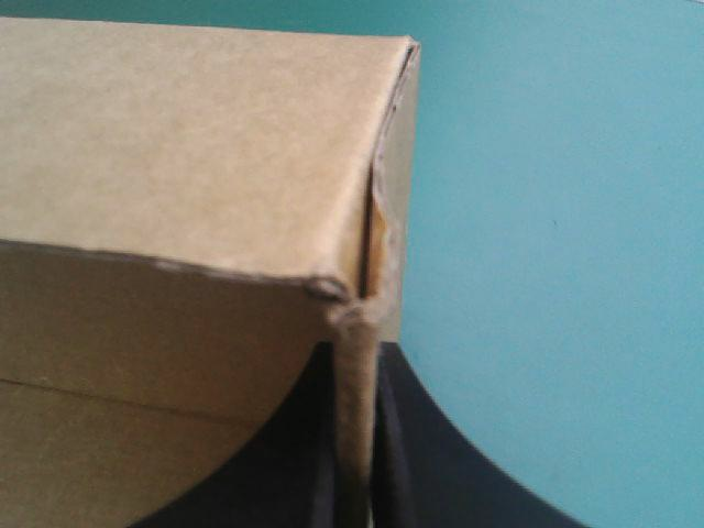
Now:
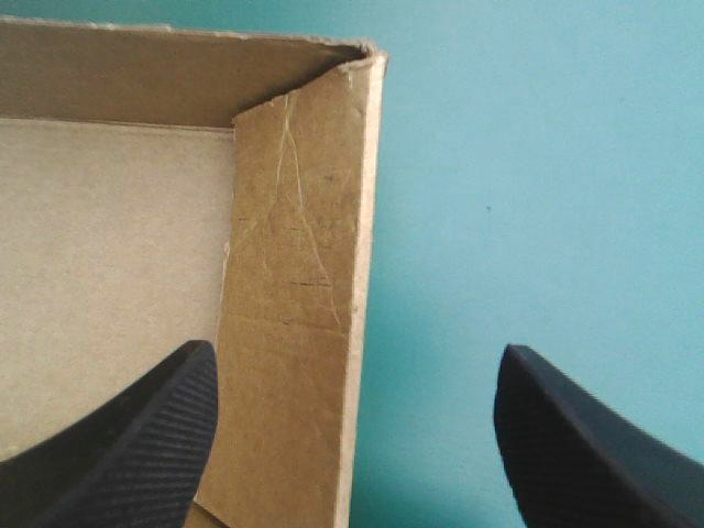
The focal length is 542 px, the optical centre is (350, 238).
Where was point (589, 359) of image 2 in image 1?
[660, 351]
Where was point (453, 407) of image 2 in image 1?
[536, 387]
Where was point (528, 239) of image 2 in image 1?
[598, 247]
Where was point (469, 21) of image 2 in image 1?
[541, 86]
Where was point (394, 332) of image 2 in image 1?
[481, 318]
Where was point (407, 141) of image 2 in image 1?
[492, 167]
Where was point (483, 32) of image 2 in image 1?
[553, 93]
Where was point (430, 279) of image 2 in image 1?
[513, 275]
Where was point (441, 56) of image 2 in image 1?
[519, 109]
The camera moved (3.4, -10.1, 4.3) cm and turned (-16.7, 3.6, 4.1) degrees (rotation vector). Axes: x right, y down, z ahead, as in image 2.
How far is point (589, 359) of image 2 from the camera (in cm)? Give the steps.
In image 1: (660, 351)
Lens distortion: small
Without the rotation = (660, 351) rotated by (16.7, -3.6, -4.1) degrees = (614, 170)
Disparity in y = 170 − 359 = -189 px
Pixels from centre = 170 − 238 = -68 px
Depth = (focal length × move down − pixels from centre × move ahead) ÷ disparity = (542 × (-10.1) − (-68) × 4.3) ÷ (-189) = (-5474.2 − (-292.4)) ÷ (-189) = -5181.8 ÷ (-189) = 27.4 cm
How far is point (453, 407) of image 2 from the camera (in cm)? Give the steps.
In image 1: (536, 387)
Lens distortion: small
Without the rotation = (536, 387) rotated by (16.7, -3.6, -4.1) degrees = (497, 213)
Disparity in y = 213 − 407 = -194 px
Pixels from centre = 213 − 238 = -25 px
Depth = (focal length × move down − pixels from centre × move ahead) ÷ disparity = (542 × (-10.1) − (-25) × 4.3) ÷ (-194) = (-5474.2 − (-107.5)) ÷ (-194) = -5366.7 ÷ (-194) = 27.7 cm
